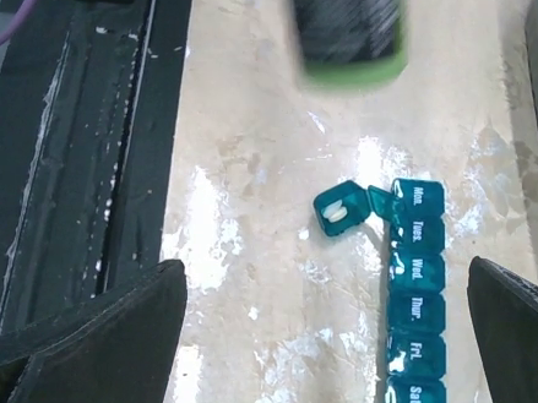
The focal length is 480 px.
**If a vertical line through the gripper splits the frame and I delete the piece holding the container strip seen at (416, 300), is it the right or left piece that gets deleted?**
right

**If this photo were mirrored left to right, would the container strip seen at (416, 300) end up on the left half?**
yes

